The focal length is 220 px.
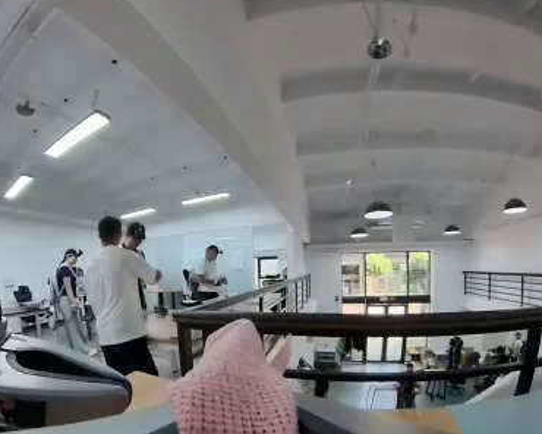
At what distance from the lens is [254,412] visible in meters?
0.051

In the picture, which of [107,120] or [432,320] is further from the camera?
[107,120]

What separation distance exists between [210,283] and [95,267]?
8.038 feet

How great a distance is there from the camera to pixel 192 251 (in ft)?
19.307

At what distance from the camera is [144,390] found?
22.65 inches

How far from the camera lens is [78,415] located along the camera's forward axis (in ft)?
0.214

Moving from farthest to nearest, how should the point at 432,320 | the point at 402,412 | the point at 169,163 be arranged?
1. the point at 169,163
2. the point at 432,320
3. the point at 402,412

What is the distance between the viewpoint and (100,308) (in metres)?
1.177

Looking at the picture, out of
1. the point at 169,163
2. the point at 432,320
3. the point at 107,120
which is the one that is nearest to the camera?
the point at 432,320

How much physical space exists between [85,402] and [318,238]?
7802 millimetres

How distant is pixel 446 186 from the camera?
5.789 metres

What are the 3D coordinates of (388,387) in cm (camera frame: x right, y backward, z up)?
(323.1, -429.6, -418.1)

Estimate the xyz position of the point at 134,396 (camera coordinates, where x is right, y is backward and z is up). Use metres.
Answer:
(-0.489, -0.524, -0.611)

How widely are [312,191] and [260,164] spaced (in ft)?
14.973

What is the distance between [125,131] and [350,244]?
22.694ft

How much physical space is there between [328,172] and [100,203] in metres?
6.524

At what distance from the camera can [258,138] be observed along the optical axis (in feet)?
7.194

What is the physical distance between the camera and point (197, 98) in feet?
4.170

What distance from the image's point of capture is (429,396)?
3.876m

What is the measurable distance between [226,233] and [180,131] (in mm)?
2927

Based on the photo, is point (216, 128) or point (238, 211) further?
point (238, 211)

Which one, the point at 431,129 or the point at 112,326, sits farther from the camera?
the point at 431,129

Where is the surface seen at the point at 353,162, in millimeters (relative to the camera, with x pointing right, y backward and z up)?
(1944, -5277, 1343)
